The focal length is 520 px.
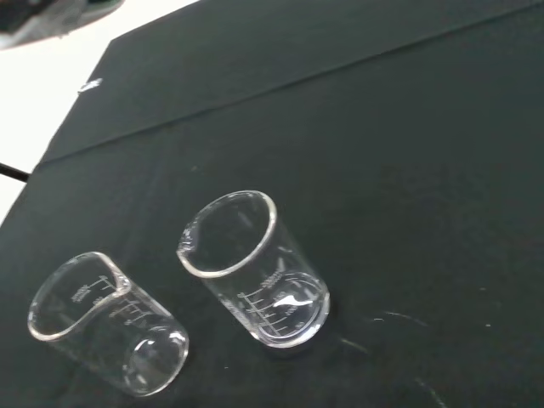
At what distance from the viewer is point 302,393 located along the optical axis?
333mm

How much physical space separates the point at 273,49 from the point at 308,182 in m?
0.258

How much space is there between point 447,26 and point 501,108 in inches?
5.59

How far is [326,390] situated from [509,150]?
219mm

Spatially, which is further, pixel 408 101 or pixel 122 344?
pixel 408 101

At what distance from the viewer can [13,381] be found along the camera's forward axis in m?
0.465

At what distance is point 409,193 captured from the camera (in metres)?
0.401

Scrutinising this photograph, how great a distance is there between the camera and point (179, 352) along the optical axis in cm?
39.7

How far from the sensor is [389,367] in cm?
31.8

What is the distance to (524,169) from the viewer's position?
0.369m

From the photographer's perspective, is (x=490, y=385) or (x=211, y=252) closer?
(x=490, y=385)

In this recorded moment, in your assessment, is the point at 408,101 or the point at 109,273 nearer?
the point at 109,273

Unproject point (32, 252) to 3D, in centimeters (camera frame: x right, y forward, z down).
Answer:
(-27.1, 58.9, 5.3)

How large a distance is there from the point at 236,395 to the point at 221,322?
0.206 feet

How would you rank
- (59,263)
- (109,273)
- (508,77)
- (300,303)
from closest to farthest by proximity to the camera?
(300,303), (109,273), (508,77), (59,263)

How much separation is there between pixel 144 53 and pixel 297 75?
0.348m

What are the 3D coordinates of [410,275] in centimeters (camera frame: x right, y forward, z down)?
(9.3, 35.4, 4.8)

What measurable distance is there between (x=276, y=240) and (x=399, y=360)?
0.346ft

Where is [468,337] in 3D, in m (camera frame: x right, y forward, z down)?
(0.115, 0.309, 0.079)

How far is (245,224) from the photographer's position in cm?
34.8

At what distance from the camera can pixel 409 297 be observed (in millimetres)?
344

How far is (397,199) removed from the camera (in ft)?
1.322

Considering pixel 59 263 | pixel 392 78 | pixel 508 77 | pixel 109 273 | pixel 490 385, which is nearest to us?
pixel 490 385
